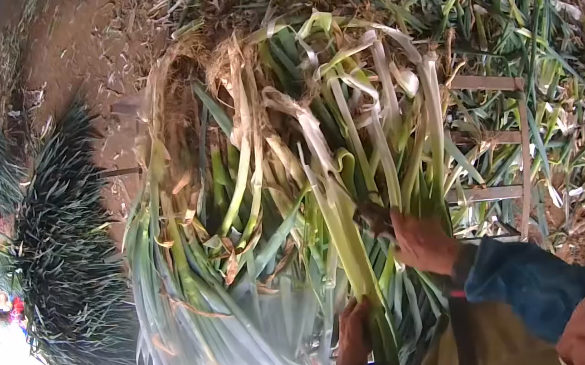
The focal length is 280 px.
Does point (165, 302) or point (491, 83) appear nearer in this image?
point (165, 302)

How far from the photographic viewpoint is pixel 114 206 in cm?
142.4

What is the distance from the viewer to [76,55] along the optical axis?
141.3 centimetres

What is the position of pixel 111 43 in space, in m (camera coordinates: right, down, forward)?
(-1.147, -0.906, 1.338)

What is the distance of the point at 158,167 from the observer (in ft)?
1.777

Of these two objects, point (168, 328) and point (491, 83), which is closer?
point (168, 328)

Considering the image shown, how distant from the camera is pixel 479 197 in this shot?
2.257 feet

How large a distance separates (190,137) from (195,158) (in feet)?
0.178

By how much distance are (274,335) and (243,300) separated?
5.62 inches

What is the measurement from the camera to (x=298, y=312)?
61.9 cm

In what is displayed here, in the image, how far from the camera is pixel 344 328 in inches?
16.08

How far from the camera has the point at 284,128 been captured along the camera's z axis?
25.04 inches

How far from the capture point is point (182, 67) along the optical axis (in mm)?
606

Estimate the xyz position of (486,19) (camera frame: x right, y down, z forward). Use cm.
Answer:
(71.3, -64.2, 72.9)

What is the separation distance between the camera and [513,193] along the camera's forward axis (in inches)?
26.44

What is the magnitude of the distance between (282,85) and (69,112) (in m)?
1.747

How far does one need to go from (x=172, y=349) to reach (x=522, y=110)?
1224mm

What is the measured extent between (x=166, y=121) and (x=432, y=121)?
60.5 centimetres

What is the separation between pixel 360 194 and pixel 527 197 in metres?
0.609

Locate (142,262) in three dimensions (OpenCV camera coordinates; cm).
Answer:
(-34.4, 17.6, 55.2)
